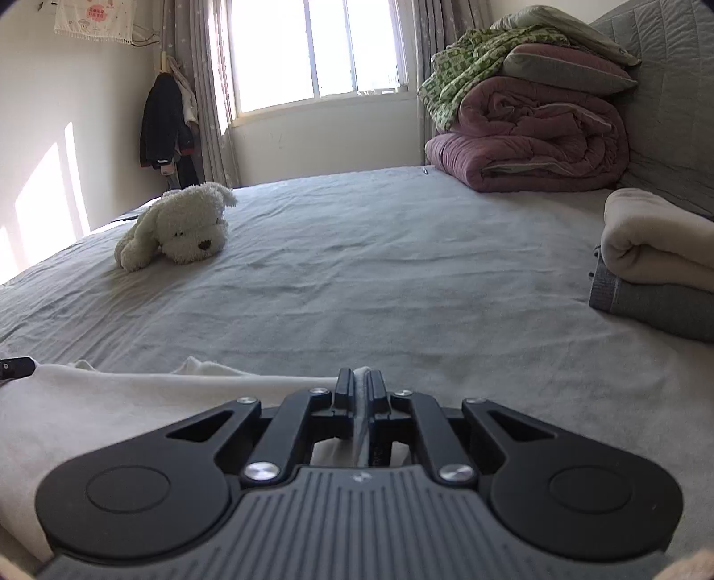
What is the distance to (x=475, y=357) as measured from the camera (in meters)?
0.208

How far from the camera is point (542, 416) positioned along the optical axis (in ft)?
0.491

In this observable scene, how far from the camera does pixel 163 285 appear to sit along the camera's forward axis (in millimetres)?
412

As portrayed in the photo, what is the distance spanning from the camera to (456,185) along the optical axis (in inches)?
31.51

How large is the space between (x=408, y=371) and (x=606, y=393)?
0.128 meters

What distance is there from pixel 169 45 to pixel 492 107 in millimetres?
2661

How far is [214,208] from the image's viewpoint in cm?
47.1

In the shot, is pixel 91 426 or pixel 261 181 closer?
pixel 91 426

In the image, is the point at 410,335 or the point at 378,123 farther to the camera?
the point at 378,123

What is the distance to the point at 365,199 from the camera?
756 millimetres

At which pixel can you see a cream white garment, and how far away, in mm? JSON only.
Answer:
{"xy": [111, 406], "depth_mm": 164}

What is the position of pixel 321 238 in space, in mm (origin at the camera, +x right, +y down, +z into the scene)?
(-58, -88, 508)

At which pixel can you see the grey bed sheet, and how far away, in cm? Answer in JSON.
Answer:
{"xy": [379, 276], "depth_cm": 34.9}

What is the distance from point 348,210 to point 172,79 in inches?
93.01

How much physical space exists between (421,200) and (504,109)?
33.1 cm

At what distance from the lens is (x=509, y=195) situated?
0.647 m

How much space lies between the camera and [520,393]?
0.554 feet

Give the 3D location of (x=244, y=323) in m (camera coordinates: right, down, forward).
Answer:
(-0.107, 0.026, 0.296)

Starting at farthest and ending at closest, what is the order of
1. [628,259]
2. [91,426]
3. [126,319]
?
1. [126,319]
2. [628,259]
3. [91,426]
